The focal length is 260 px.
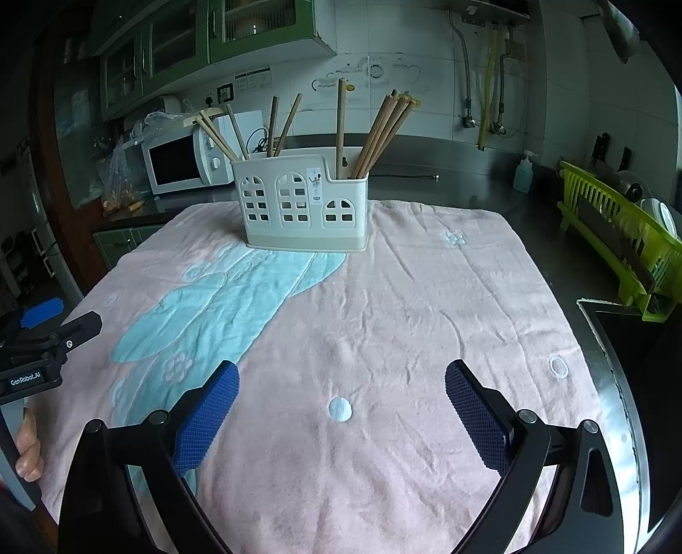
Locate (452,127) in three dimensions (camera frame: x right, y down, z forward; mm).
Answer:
(444, -639, 821)

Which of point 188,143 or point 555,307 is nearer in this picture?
point 555,307

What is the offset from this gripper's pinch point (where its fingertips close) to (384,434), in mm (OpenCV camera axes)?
(32, 73, 46)

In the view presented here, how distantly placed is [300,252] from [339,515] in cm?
33.2

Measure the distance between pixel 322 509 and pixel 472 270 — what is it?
32.9 centimetres

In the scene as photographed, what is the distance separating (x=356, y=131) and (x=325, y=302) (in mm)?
907

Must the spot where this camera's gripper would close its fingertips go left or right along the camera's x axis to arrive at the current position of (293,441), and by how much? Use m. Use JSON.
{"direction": "left", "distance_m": 0.037}

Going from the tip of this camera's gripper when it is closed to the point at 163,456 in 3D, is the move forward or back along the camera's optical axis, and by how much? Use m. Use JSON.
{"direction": "back", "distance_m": 0.083}

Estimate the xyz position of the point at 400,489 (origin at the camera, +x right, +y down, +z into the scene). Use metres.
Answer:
(0.042, 0.138, 0.140)

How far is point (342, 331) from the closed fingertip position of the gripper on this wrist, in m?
0.130

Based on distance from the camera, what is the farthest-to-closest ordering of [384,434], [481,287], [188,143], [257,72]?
[257,72], [188,143], [481,287], [384,434]

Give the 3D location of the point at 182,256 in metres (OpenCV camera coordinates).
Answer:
(-0.276, -0.059, 0.399)

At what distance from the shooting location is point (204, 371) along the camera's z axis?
22.4 cm

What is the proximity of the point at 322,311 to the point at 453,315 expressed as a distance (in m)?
0.144

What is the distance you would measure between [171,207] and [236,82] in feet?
2.144

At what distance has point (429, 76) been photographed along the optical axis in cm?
70.7

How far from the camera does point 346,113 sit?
2.876ft

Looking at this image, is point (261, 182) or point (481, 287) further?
point (261, 182)

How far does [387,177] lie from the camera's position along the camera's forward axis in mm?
770

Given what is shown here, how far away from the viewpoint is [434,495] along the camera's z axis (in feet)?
0.434

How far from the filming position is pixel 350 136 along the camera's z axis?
3.043 ft

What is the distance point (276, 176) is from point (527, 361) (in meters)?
0.371

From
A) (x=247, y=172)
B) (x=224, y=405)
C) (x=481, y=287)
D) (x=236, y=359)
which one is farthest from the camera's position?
(x=247, y=172)

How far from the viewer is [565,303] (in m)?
0.290

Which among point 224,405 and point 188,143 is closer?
point 224,405

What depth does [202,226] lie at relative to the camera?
1.624 feet

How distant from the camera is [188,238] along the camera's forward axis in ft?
1.485
